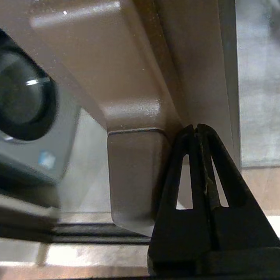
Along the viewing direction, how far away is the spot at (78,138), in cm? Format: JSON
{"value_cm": 158.3}
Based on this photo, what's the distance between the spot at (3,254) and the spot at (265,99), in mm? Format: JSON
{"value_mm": 1401}
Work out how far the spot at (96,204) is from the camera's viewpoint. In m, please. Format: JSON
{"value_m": 1.364}
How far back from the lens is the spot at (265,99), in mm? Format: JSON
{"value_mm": 1237}
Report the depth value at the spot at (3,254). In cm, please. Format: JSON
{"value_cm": 110.2}
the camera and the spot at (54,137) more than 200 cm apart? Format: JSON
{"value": false}
